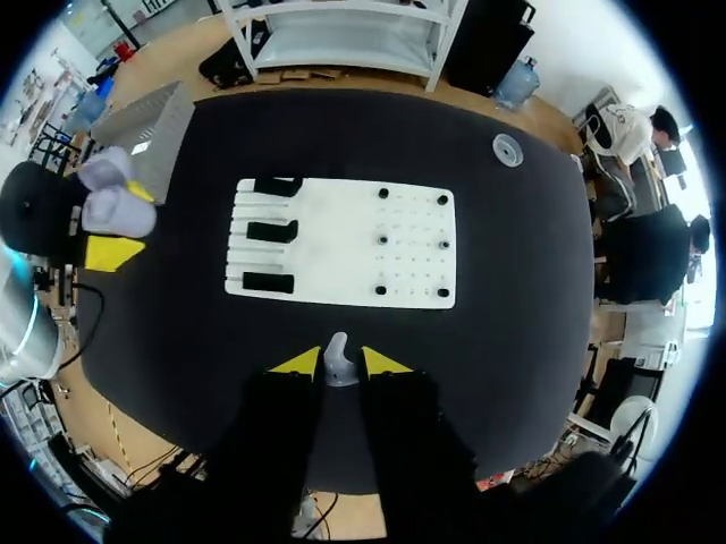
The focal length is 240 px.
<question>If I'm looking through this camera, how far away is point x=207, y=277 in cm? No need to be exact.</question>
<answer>29</answer>
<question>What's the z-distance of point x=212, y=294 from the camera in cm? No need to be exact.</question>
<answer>29</answer>
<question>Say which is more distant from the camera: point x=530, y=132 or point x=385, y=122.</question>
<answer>point x=530, y=132</answer>
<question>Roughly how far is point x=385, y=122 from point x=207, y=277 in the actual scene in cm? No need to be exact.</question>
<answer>34</answer>
